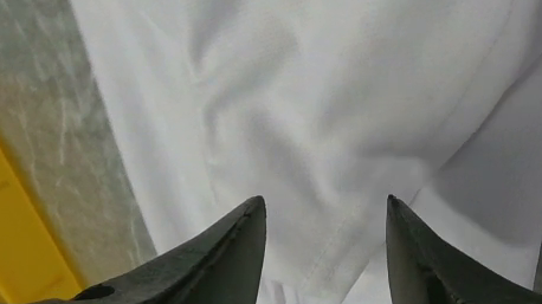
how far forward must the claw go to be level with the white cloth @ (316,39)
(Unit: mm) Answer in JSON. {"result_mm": 45}
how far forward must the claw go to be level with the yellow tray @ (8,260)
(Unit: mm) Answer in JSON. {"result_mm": 114}
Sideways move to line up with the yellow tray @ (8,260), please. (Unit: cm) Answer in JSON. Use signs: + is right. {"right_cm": -31.1}
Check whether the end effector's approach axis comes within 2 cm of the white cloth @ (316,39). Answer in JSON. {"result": false}
